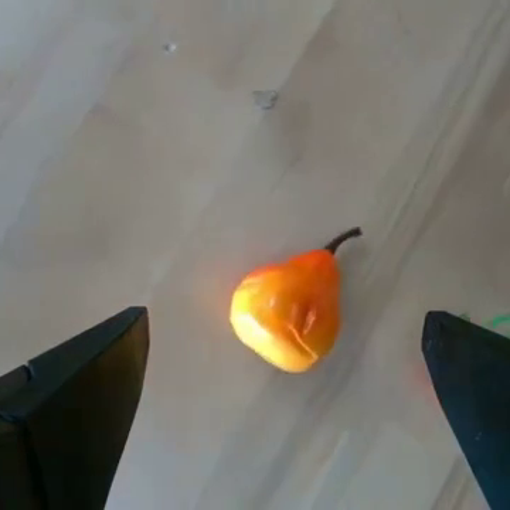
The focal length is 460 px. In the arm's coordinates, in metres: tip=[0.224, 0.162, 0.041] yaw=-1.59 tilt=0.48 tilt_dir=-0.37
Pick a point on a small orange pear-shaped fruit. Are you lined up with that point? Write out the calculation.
Small orange pear-shaped fruit: pixel (289, 312)
Where the gripper would land: (278, 336)
Gap right in the picture ≈ 0.003 m
Gap up in the picture ≈ 0.006 m
Picture right, in the arm's axes = (cos(yaw), sin(yaw)) = (cos(-1.59), sin(-1.59)) = (-0.019, -1.000)
Picture up, in the arm's axes = (-sin(yaw), cos(yaw)) = (1.000, -0.019)
Move = gap right × picture right + gap up × picture up = 0.003 × (-0.019, -1.000) + 0.006 × (1.000, -0.019) = (0.006, -0.003) m
Goal = tip + move = (0.224, 0.162) + (0.006, -0.003) = (0.230, 0.159) m
Length of the move = √(0.006² + (-0.003)²) = 0.007 m
Lined up (within 0.02 m)? 0.007 < 0.02, so yes
